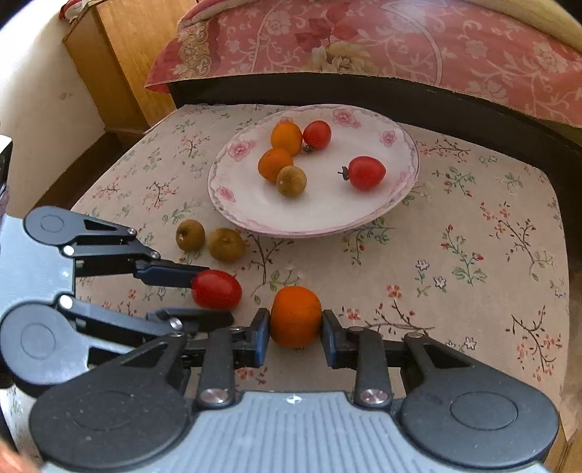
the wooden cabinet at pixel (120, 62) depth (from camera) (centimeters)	51.8
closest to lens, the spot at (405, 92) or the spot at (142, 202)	spot at (405, 92)
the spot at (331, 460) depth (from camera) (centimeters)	3.9
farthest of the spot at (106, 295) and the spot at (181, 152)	spot at (181, 152)
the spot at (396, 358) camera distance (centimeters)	8.7
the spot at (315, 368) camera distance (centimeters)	15.5
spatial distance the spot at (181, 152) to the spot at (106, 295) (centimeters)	20.9
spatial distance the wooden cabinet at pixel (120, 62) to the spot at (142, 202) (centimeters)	63.4
